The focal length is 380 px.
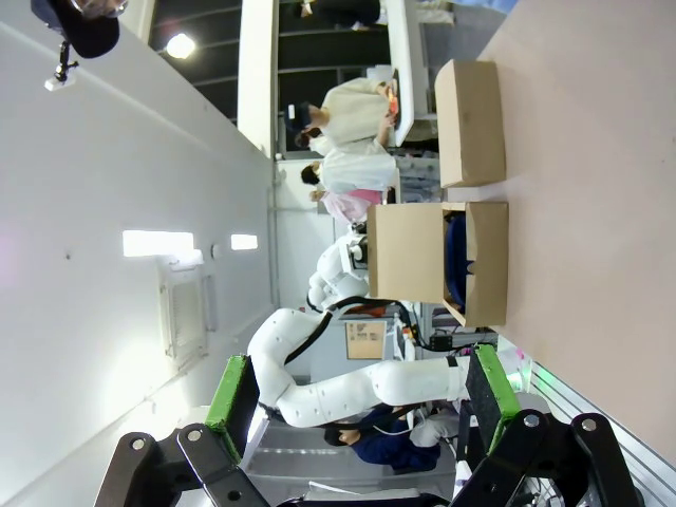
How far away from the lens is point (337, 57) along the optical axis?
595.5 cm

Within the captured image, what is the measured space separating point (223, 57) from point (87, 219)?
507.0 centimetres

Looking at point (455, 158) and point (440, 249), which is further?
point (440, 249)

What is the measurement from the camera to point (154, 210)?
2.653 meters

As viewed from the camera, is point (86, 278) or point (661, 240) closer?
point (661, 240)

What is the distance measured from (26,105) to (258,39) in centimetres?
533.8

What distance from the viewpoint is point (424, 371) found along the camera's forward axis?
90.8 centimetres

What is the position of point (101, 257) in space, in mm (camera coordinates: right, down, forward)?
(-1408, -31, 2004)

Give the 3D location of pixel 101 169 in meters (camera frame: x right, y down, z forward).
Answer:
(-1.436, -0.566, 1.996)

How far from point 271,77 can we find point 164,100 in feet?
11.584

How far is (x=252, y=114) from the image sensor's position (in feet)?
19.158

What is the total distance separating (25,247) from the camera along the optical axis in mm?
1390

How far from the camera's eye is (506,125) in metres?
0.639

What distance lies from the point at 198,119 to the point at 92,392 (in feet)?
8.764

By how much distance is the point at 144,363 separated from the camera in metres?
2.375

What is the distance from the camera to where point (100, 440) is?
1.774 meters

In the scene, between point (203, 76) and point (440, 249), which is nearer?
point (440, 249)

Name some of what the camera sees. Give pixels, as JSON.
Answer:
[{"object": "box", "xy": [438, 263]}]
